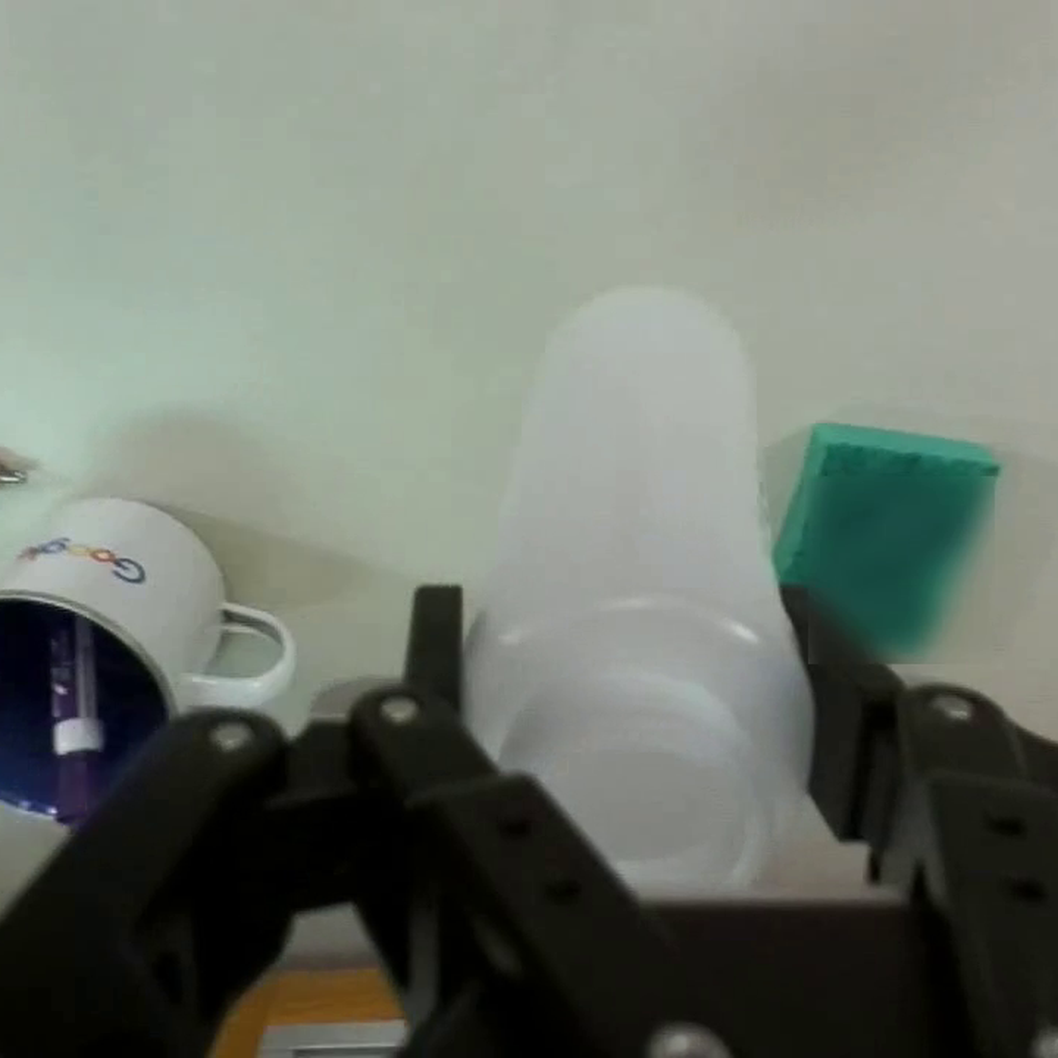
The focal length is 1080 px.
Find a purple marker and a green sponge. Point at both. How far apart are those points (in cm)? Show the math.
Purple marker: at (77, 720), depth ~ 39.4 cm
Green sponge: at (882, 535), depth ~ 39.6 cm
Difference across the image ~ 30.3 cm
Depth difference = 39.6 - 39.4 = 0.2 cm
Straight-line distance = sqrt(difference across the image**2 + depth difference**2) = sqrt(30.3**2 + 0.2**2) = 30.3 cm
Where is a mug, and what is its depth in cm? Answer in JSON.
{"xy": [147, 595], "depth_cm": 38.5}
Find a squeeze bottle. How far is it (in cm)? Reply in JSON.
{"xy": [639, 443], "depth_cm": 19.5}
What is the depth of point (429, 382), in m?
0.40
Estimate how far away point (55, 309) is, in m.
0.40
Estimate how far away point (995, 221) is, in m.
0.35
